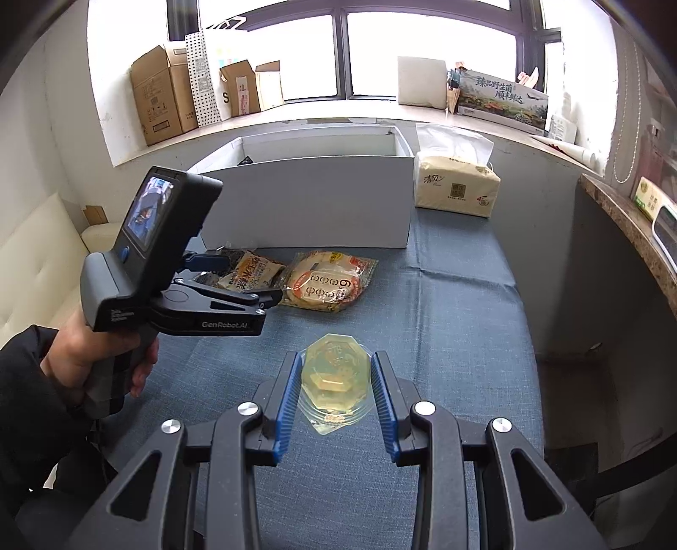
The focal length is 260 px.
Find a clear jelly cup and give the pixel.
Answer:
[336, 377]

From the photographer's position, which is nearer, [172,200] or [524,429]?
[172,200]

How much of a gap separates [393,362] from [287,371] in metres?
0.134

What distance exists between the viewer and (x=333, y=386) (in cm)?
10.4

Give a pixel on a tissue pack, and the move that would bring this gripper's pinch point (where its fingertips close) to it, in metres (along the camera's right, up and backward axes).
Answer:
[457,186], offset (0.190, 0.201, -0.219)

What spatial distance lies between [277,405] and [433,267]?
0.859ft

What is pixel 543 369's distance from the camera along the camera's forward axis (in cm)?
73.4

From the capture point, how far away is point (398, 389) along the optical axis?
89mm

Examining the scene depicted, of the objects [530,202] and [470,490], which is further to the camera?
[530,202]

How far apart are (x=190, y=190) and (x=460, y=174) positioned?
36.5cm

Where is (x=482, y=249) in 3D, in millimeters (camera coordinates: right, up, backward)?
(204, 60, -313)

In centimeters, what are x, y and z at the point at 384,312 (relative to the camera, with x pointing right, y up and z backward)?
(5.0, -1.9, -25.3)

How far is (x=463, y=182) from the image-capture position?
34.0 cm

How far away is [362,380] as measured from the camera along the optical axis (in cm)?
10.5

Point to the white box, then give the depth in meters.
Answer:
[313, 203], 0.288 meters

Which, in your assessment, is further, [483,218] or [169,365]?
[483,218]

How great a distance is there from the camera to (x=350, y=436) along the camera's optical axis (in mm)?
172

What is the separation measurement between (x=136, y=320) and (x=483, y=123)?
77.3cm

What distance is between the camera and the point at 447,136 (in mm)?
331

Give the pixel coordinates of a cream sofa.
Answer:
(37, 262)

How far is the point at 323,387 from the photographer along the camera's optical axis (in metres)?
0.105
